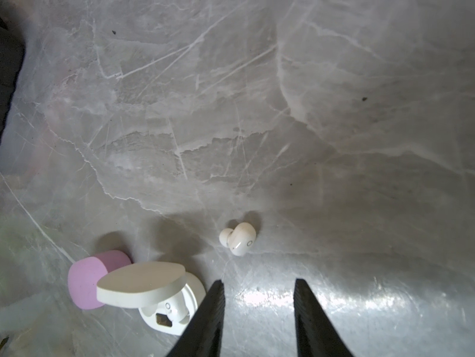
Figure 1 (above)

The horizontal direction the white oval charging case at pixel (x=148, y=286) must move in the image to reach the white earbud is right.
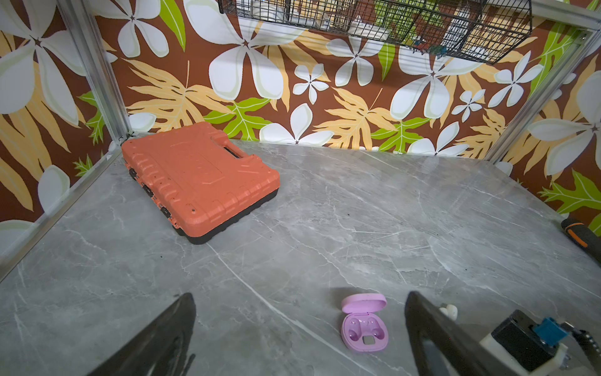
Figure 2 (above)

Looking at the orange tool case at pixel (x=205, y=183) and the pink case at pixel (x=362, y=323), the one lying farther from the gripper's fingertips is the orange tool case.
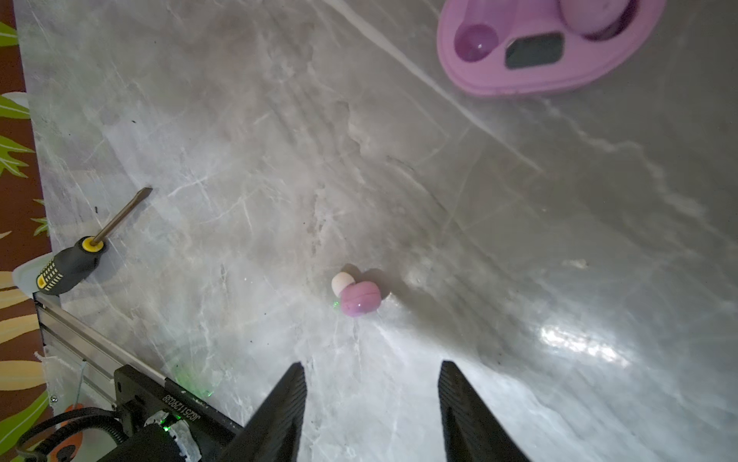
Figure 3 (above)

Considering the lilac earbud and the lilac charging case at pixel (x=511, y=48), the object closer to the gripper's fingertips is the lilac earbud.
